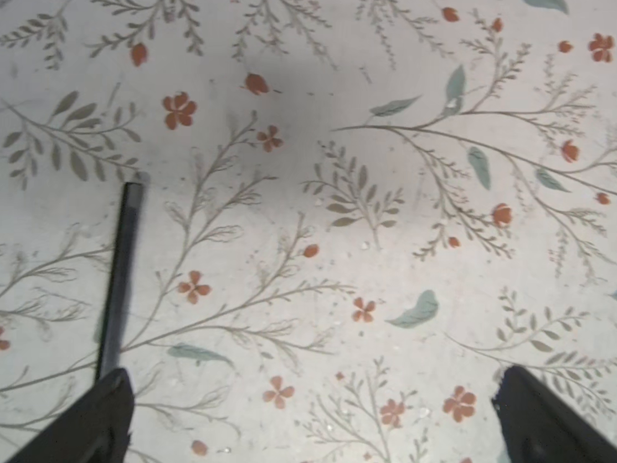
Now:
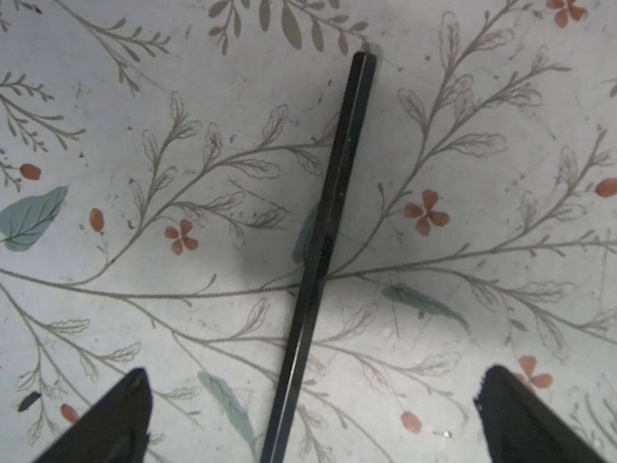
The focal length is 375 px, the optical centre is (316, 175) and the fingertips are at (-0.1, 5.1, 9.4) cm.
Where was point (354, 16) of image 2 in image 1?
[126, 155]
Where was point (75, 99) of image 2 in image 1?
out of view
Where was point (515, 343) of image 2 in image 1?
[266, 368]
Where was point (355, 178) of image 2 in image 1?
[138, 270]
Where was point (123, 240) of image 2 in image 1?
out of view
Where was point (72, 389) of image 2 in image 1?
out of view
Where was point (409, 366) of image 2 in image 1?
[193, 404]
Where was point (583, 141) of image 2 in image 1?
[291, 223]
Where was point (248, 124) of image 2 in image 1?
[48, 241]
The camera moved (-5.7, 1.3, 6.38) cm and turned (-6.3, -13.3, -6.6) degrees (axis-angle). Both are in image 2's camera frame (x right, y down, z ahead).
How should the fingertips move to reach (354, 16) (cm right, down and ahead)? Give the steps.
Same point in image 1: (126, 155)
Lens distortion: small
With the camera's turn undone = (126, 155) rotated by (6.3, 13.3, 6.6) degrees = (229, 101)
Disparity in x = 229 - 354 = -125 px
Pixels from centre = 229 - 316 = -87 px
Depth = (focal length * move right - pixels from centre * move ahead) / disparity = (375 * (-5.7) - (-87) * 6.38) / (-125) = (-2137.5 - (-555.06)) / (-125) = -1582.44 / (-125) = 12.7 cm
Right of the camera ~ 1.3 cm
Down from the camera ~ -5.0 cm
Offset = (right, down, depth) - fingertips = (1.3, -5.0, 12.7) - (-0.1, 5.1, 9.4) = (1.4, -10.1, 3.3) cm
Would the fingertips close on that exact spot? no
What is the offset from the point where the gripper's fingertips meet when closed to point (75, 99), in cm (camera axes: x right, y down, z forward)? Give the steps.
Same point in image 1: out of view, so can't triangulate
Depth ~ 13.7 cm
Right of the camera ~ -8.8 cm
Down from the camera ~ -2.6 cm
Offset = (right, down, depth) - fingertips = (-8.8, -2.6, 13.7) - (-0.1, 5.1, 9.4) = (-8.7, -7.7, 4.3) cm
Would the fingertips close on that exact spot? no
